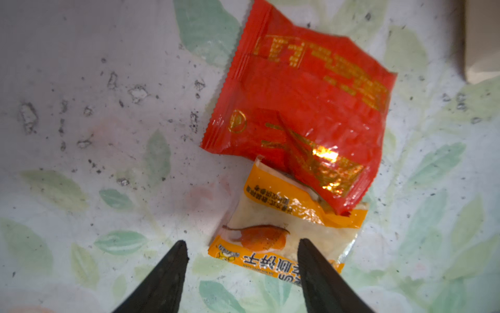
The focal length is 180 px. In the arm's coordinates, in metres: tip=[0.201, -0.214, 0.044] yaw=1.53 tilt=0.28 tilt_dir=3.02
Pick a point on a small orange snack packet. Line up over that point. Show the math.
Small orange snack packet: at (280, 214)
Spot straight below the gripper: (241, 233)
Error right in the picture ≈ 0.023 m
Error up in the picture ≈ 0.014 m
Picture right, in the arm's axes = (cos(yaw), sin(yaw)) = (cos(1.53), sin(1.53)) = (0.041, 0.999)
Picture up, in the arm's axes = (-sin(yaw), cos(yaw)) = (-0.999, 0.041)
Move = error right * picture right + error up * picture up = 0.023 * (0.041, 0.999) + 0.014 * (-0.999, 0.041) = (-0.013, 0.024) m
Target = tip + move = (0.201, -0.214) + (-0.013, 0.024) = (0.188, -0.190) m
Length of the move = sqrt((-0.013)^2 + 0.024^2) = 0.027 m
Lined up before the move (within 0.02 m)? 0.027 >= 0.02, so no
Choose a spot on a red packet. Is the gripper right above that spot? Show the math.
Red packet: at (301, 110)
Spot straight below the gripper: (241, 233)
Error right in the picture ≈ 0.030 m
Error up in the picture ≈ 0.070 m
Picture right, in the arm's axes = (cos(yaw), sin(yaw)) = (cos(1.53), sin(1.53)) = (0.041, 0.999)
Picture up, in the arm's axes = (-sin(yaw), cos(yaw)) = (-0.999, 0.041)
Move = error right * picture right + error up * picture up = 0.030 * (0.041, 0.999) + 0.070 * (-0.999, 0.041) = (-0.069, 0.033) m
Target = tip + move = (0.201, -0.214) + (-0.069, 0.033) = (0.132, -0.181) m
Length of the move = sqrt((-0.069)^2 + 0.033^2) = 0.076 m
Lined up (within 0.02 m)? 0.076 >= 0.02, so no
